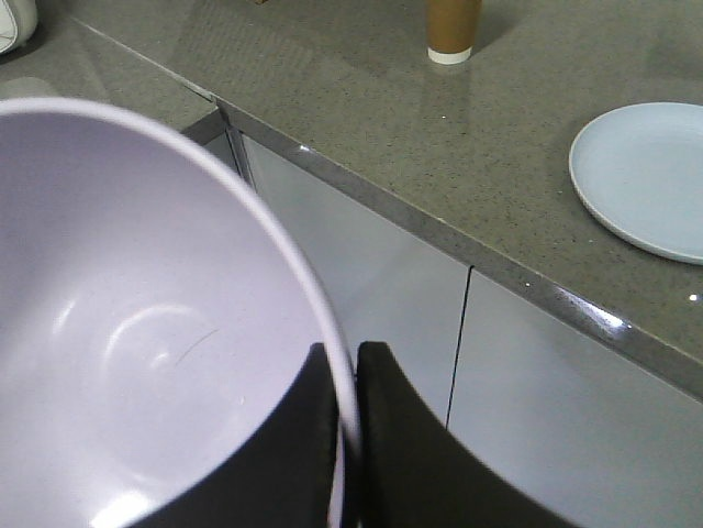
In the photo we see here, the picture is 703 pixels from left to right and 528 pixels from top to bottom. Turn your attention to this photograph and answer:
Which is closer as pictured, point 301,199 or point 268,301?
point 268,301

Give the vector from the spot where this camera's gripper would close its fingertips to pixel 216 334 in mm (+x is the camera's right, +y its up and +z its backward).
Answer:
(-38, 4, -37)

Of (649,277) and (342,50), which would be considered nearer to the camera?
(649,277)

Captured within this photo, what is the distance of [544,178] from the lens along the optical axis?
580mm

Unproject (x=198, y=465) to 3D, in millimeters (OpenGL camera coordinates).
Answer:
(-43, -62, -154)

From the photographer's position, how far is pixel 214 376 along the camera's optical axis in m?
0.157

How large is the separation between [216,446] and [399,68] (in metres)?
0.665

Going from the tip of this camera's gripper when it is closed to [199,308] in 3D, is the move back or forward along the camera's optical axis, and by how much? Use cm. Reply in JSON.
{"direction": "forward", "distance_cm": 3.8}

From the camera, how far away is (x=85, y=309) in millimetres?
162

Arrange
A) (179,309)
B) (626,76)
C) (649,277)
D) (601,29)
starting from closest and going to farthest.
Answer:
(179,309) → (649,277) → (626,76) → (601,29)

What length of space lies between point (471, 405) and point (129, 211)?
2.439ft

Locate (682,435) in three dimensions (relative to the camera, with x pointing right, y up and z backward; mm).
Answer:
(316, -179, -513)

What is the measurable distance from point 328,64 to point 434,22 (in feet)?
0.514

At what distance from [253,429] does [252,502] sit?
0.094 m

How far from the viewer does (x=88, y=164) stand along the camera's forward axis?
131 millimetres

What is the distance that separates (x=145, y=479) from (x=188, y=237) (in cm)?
7.1

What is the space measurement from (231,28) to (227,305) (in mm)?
802

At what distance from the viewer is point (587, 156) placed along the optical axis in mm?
571

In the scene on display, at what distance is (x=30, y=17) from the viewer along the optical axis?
84.9cm

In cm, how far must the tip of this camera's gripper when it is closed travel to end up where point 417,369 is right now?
76.8

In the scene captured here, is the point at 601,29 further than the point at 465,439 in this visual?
No

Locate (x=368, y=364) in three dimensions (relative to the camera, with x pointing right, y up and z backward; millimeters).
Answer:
(4, -23, -103)

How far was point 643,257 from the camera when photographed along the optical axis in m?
0.504

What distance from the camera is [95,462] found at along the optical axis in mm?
156

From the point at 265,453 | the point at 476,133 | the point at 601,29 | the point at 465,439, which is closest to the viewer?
the point at 265,453

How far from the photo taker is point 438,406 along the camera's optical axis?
35.52 inches

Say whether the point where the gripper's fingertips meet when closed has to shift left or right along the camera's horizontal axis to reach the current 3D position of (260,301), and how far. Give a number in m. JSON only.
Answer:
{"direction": "left", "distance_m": 0.024}
